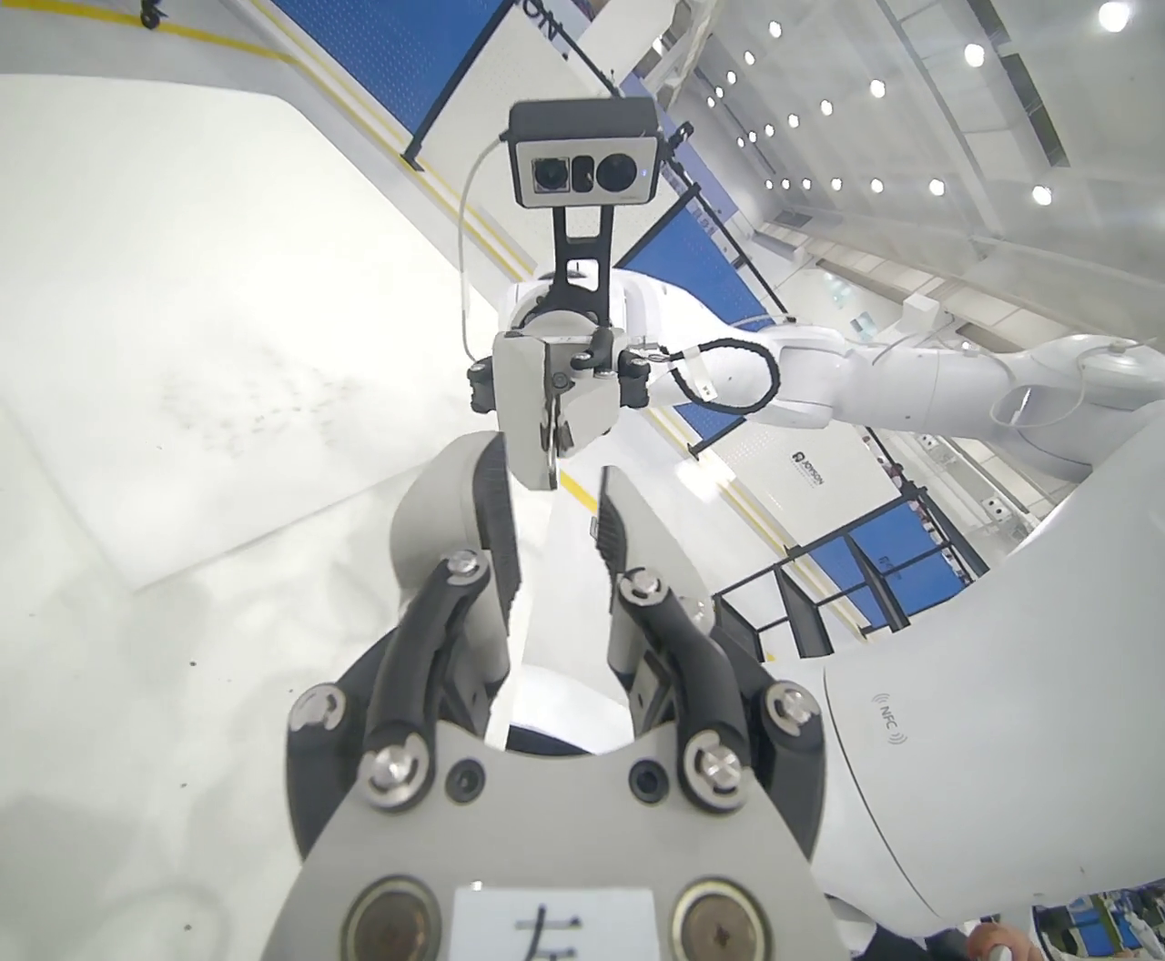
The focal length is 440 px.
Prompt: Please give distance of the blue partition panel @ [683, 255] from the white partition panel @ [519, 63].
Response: 145.8 cm

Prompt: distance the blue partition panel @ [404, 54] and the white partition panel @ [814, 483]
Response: 433.4 cm

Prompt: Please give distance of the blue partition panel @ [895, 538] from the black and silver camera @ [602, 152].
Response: 361.9 cm

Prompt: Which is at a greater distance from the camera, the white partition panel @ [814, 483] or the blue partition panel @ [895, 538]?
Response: the white partition panel

